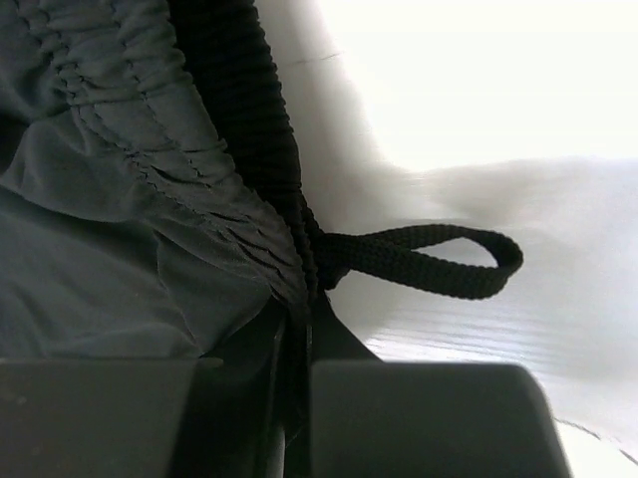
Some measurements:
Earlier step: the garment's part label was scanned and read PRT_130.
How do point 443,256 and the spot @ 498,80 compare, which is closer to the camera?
The spot @ 498,80 is nearer.
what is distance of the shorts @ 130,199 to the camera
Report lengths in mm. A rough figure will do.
Around 155 millimeters.
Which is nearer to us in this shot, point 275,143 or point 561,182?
Point 561,182 is closest.
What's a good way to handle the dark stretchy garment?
Grip the gathered band gently, without snagging the loop
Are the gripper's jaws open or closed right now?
The gripper looks closed, with its jaws nearly together on the dark fabric.
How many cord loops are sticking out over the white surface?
Just one
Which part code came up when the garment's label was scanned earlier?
The scanned label read PRT_130.
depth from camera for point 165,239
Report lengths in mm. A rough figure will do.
Estimated at 160 millimeters.
